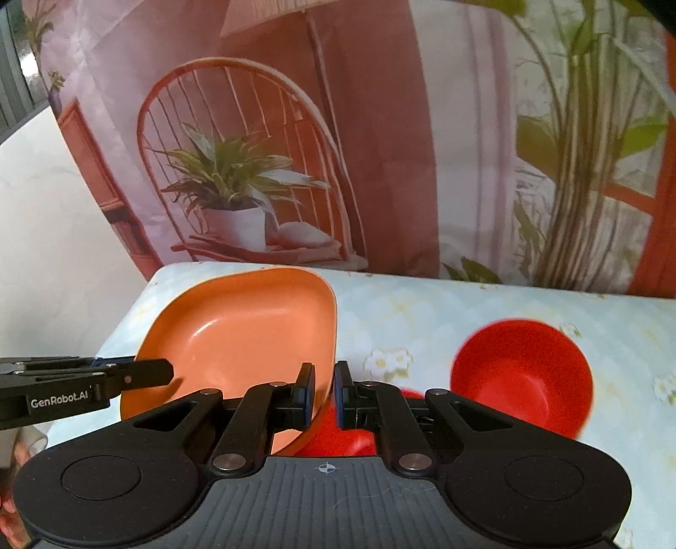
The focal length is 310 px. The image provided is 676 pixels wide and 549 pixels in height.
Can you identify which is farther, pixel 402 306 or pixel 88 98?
pixel 88 98

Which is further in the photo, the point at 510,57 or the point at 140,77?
the point at 140,77

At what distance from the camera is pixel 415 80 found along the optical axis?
0.847ft

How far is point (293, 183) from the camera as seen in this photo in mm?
422

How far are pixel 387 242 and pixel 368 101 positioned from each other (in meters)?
0.202

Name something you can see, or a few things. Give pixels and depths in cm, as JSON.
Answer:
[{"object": "red bowl", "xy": [524, 376], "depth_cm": 23.3}, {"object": "tablecloth", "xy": [422, 321], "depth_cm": 32.1}]

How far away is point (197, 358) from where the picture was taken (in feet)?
0.638

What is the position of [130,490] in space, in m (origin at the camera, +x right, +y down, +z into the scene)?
(-0.034, 0.034, 0.040)

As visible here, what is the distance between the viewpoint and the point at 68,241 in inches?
29.88

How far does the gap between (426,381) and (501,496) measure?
240 millimetres

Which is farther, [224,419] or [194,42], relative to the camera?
[194,42]

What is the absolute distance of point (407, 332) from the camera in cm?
31.6

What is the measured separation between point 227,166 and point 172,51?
8.28 inches

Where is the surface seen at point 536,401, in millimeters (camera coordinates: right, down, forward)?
(182, 91, 216)

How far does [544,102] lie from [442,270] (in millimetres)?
274

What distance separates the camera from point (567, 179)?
0.250 m

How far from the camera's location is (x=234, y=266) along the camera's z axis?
0.501 meters

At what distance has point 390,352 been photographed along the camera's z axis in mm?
302
